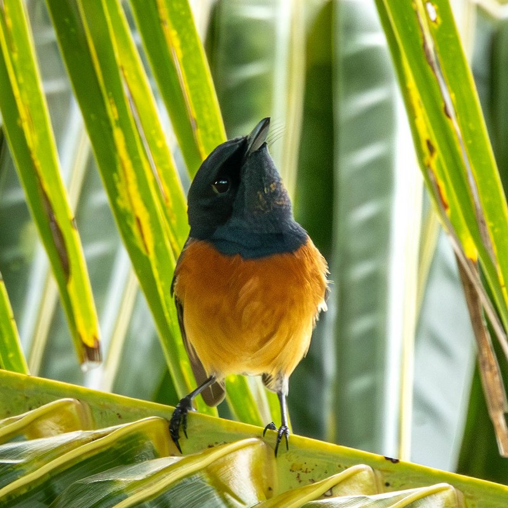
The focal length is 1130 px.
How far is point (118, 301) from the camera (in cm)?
55.1
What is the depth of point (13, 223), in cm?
57.3
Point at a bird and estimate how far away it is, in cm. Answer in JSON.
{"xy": [244, 278], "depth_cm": 41.7}
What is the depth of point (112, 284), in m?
0.549
